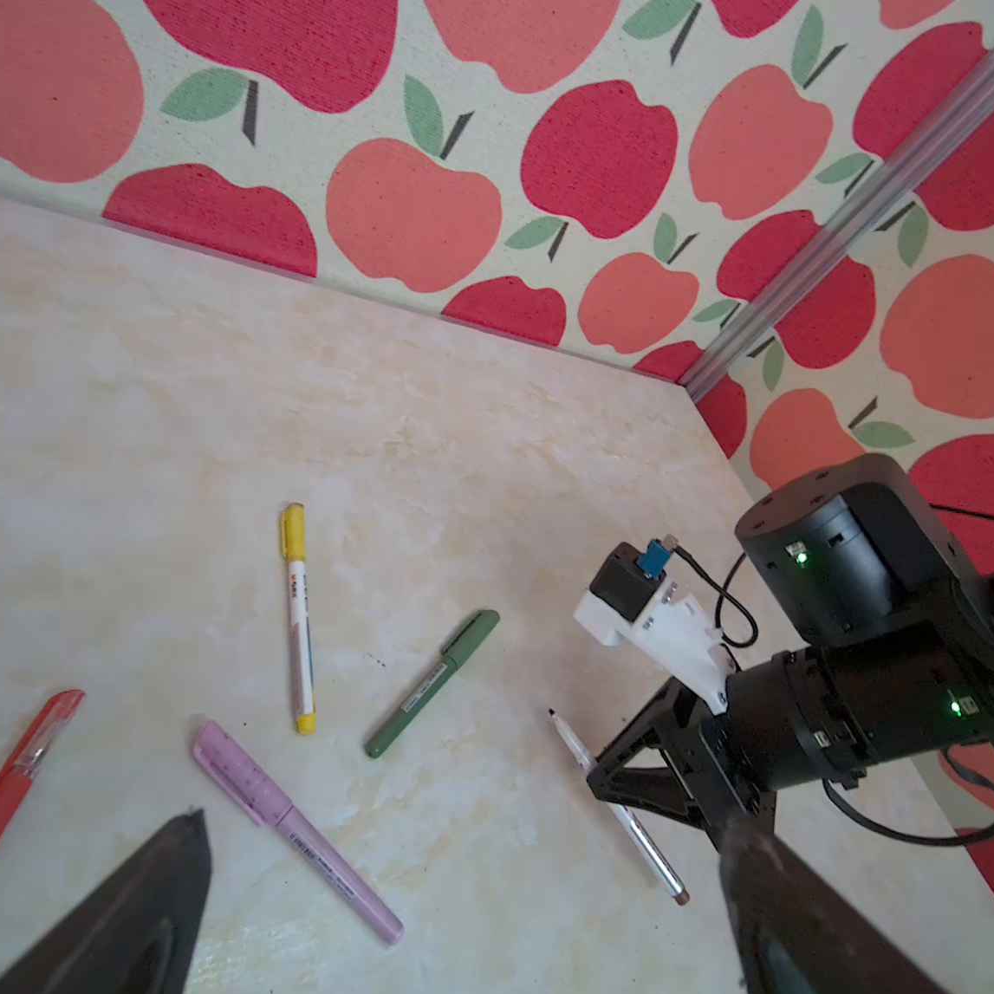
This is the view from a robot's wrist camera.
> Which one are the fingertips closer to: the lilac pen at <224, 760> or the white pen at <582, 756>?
Looks like the lilac pen.
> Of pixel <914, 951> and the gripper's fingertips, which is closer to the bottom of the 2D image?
Pixel <914, 951> is closer to the bottom edge than the gripper's fingertips.
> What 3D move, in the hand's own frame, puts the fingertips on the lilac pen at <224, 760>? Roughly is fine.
The hand-frame displacement from the fingertips to the lilac pen at <224, 760> is 5 inches left, 6 inches down and 6 inches forward.
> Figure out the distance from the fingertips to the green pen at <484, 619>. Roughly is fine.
The fingertips are 13 inches from the green pen at <484, 619>.
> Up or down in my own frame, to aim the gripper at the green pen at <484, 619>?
For pointing at the green pen at <484, 619>, the required vertical shift in the gripper frame is down.
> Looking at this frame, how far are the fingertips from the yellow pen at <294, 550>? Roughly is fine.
Looks like 12 inches.
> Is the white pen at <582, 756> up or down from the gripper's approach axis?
In the gripper frame, the vertical direction toward the white pen at <582, 756> is down.
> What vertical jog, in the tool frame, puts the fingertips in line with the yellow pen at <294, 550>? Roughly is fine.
For the arm to point straight at the yellow pen at <294, 550>, its up/down shift in gripper coordinates is 4 inches down.
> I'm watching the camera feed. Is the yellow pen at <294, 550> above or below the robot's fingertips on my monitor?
The yellow pen at <294, 550> appears above the robot's fingertips in the picture.
